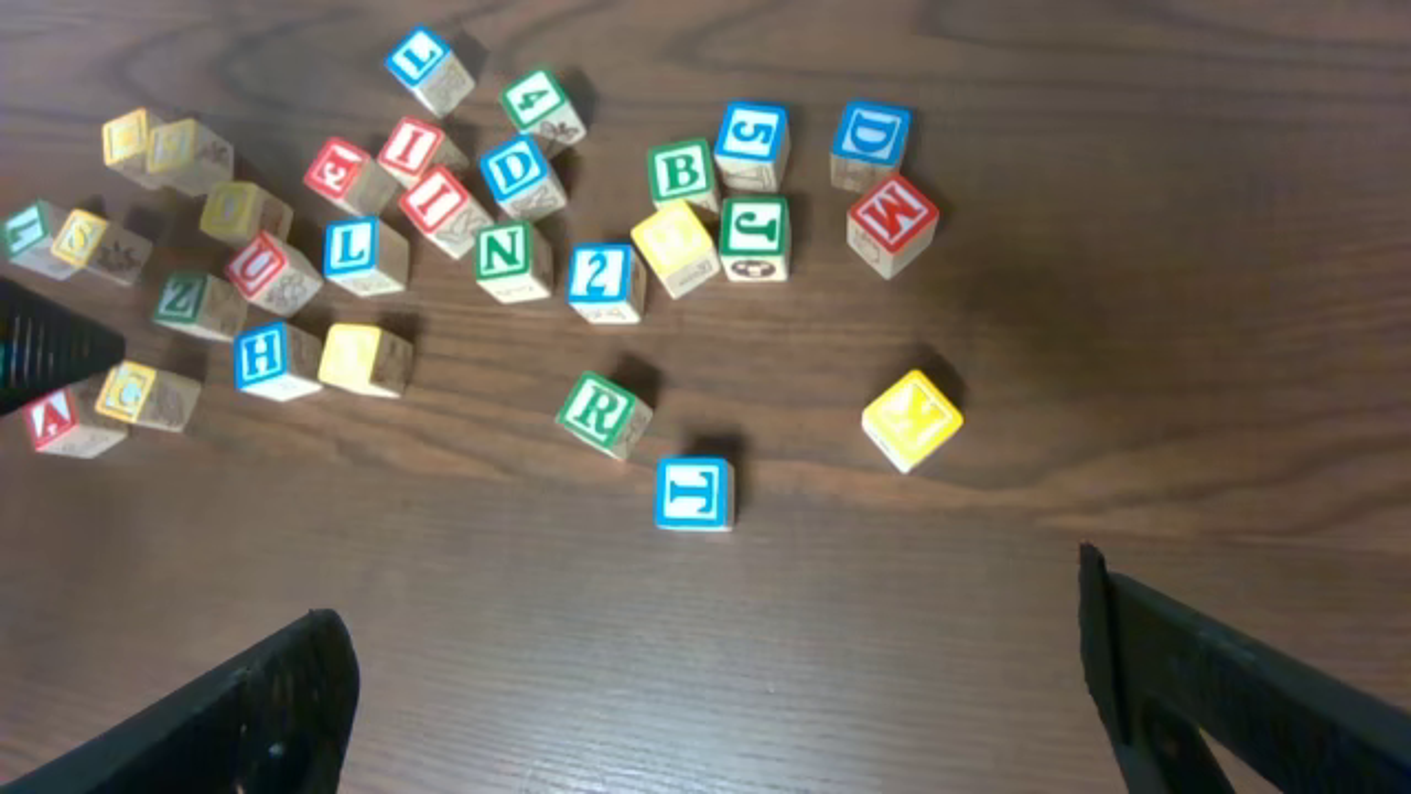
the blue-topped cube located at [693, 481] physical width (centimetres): 3.4
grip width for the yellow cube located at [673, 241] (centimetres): 3.1
